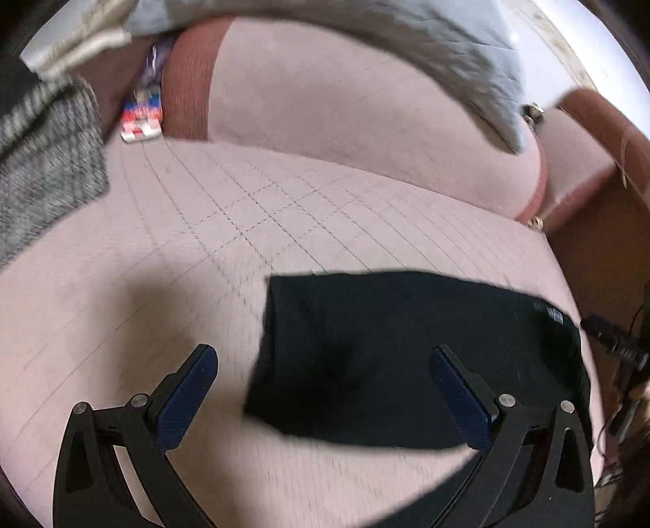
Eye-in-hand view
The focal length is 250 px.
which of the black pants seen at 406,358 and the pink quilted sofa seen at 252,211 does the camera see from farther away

the pink quilted sofa

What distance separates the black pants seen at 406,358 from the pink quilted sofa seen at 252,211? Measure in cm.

18 centimeters

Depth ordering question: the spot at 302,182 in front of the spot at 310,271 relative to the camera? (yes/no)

no

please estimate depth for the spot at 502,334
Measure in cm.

21 centimeters

